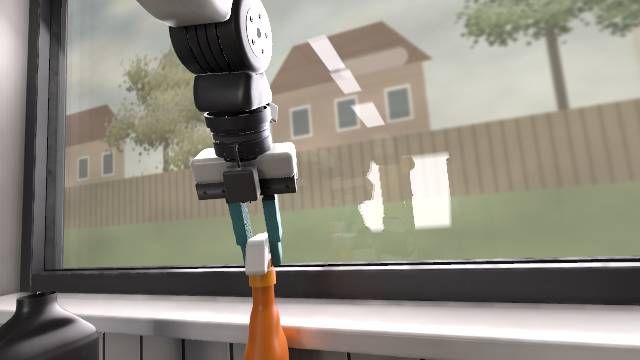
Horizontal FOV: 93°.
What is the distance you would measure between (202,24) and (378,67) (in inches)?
85.55

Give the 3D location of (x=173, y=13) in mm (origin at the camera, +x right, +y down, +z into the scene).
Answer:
(-116, -132, 238)

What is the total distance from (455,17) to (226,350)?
2388 millimetres

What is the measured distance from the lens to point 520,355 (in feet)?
1.045

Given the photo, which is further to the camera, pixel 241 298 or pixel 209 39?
pixel 241 298

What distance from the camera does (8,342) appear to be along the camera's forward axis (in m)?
0.304

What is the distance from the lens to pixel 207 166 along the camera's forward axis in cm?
32.4

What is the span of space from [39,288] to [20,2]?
32.75 inches

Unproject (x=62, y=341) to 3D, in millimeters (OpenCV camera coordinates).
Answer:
(-289, 182, 339)

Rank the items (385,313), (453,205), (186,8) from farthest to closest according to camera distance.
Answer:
1. (453,205)
2. (385,313)
3. (186,8)

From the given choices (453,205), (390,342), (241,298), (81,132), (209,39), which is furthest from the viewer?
(81,132)

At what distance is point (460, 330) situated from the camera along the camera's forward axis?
35.3 cm

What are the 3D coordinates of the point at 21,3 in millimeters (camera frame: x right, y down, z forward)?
(-888, -525, 897)

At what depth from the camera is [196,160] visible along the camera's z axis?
324 mm

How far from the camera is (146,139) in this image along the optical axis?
3000mm

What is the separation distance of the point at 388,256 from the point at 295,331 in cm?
181.3

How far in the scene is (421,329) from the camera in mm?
365

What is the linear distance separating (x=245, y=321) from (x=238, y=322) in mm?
10

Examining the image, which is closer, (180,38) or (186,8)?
(186,8)

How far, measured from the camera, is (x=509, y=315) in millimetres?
387

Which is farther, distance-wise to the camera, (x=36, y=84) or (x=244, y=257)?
(x=36, y=84)

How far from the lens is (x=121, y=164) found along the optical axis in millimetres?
3092

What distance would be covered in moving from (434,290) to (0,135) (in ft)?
3.742
